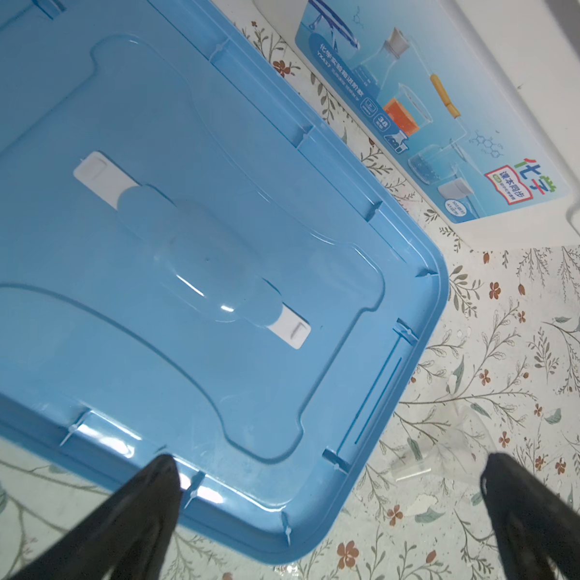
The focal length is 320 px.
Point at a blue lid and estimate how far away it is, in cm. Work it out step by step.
Position in the image: (101, 252)
Edges: (29, 450), (237, 30)
Apparent span = √((237 − 29)² + (450 − 30)²) = 469 px
Real span ≈ 26.0 cm
Distance from the camera = focal length × real span ÷ apparent span = 320 × 26.0 ÷ 469 = 17.7 cm
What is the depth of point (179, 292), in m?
0.201
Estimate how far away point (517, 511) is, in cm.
7.9
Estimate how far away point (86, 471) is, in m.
0.173
